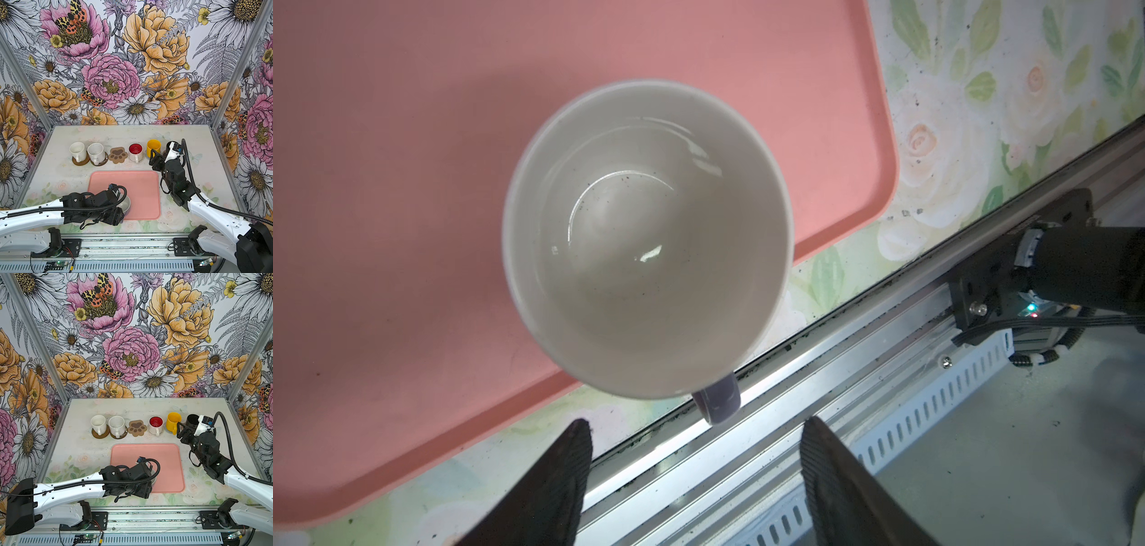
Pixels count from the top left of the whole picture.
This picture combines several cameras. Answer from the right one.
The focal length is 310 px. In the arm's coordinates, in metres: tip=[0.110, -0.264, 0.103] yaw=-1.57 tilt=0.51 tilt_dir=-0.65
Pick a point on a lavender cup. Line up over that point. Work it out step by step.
Lavender cup: pixel (646, 237)
Where the gripper would land: (645, 345)
Offset right in the image ≈ -0.001 m
Offset up in the image ≈ 0.059 m
Image right, in the arm's axes = (cos(yaw), sin(yaw)) = (cos(-1.57), sin(-1.57)) = (0.001, -1.000)
Image up, in the arm's axes = (-sin(yaw), cos(yaw)) = (1.000, 0.001)
Move = offset right × image right + offset up × image up = -0.001 × (0.001, -1.000) + 0.059 × (1.000, 0.001) = (0.059, 0.001) m
Goal = tip + move = (0.110, -0.264) + (0.059, 0.001) = (0.169, -0.263) m
Length of the move = √(0.059² + 0.001²) = 0.059 m
Lined up already (within 0.02 m)? 0.059 ≥ 0.02, so no
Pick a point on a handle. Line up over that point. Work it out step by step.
Handle: pixel (719, 401)
Where the gripper would land: (645, 345)
Offset right in the image ≈ 0.016 m
Offset up in the image ≈ -0.001 m
Image right, in the arm's axes = (cos(yaw), sin(yaw)) = (cos(-1.57), sin(-1.57)) = (0.001, -1.000)
Image up, in the arm's axes = (-sin(yaw), cos(yaw)) = (1.000, 0.001)
Move = offset right × image right + offset up × image up = 0.016 × (0.001, -1.000) + (-0.001) × (1.000, 0.001) = (-0.001, -0.016) m
Goal = tip + move = (0.110, -0.264) + (-0.001, -0.016) = (0.109, -0.280) m
Length of the move = √((-0.001)² + (-0.016)²) = 0.016 m
Lined up already (within 0.02 m)? 0.016 < 0.02, so yes
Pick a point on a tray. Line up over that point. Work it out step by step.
Tray: pixel (392, 141)
Where the gripper would land: (645, 345)
Offset right in the image ≈ -0.111 m
Offset up in the image ≈ 0.097 m
Image right, in the arm's axes = (cos(yaw), sin(yaw)) = (cos(-1.57), sin(-1.57)) = (0.001, -1.000)
Image up, in the arm's axes = (-sin(yaw), cos(yaw)) = (1.000, 0.001)
Move = offset right × image right + offset up × image up = -0.111 × (0.001, -1.000) + 0.097 × (1.000, 0.001) = (0.097, 0.111) m
Goal = tip + move = (0.110, -0.264) + (0.097, 0.111) = (0.207, -0.153) m
Length of the move = √(0.097² + 0.111²) = 0.147 m
Lined up already (within 0.02 m)? 0.147 ≥ 0.02, so no
